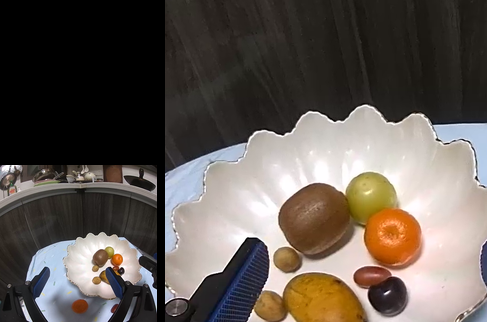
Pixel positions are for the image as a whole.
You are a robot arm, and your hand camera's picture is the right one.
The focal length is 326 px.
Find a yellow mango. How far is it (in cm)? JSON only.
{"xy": [325, 311], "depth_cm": 20.4}
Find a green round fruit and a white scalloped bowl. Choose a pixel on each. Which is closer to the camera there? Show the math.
Green round fruit: at (371, 198), depth ≈ 28.0 cm
White scalloped bowl: at (317, 148), depth ≈ 35.2 cm
Comparison: 28.0 < 35.2
Answer: green round fruit
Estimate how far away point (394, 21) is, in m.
0.537
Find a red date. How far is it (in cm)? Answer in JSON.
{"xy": [371, 277], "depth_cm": 24.4}
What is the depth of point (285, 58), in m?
0.575
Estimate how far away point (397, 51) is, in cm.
57.6
